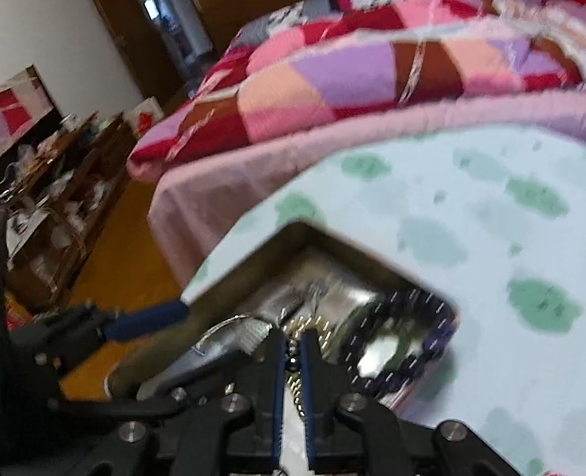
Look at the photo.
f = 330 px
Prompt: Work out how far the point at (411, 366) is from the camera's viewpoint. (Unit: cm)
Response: 14.4 cm.

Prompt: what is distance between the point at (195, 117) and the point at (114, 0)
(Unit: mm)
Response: 3093 mm.

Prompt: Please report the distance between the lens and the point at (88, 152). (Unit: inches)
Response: 67.6 in.

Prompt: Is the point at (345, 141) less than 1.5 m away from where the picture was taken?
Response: Yes.

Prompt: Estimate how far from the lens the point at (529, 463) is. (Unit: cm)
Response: 12.2 cm.

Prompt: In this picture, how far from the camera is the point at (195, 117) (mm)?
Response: 832 mm.

